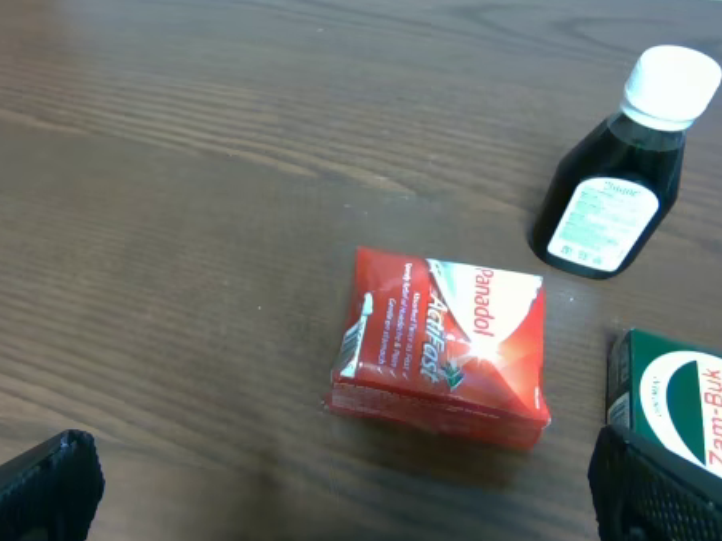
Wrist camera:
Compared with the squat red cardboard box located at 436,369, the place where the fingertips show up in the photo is lower.
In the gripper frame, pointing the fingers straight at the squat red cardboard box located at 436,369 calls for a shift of 1.6 inches right and 2.0 inches down.
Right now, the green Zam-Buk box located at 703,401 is 7.1 inches from the gripper tips.
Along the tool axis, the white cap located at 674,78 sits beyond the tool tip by 5.4 inches.
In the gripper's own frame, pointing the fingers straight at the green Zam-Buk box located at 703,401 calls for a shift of 5.7 inches right and 2.4 inches down.
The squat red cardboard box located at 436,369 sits 4.5 inches from the gripper's fingertips.
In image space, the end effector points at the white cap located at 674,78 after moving up.
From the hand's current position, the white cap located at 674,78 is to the right.
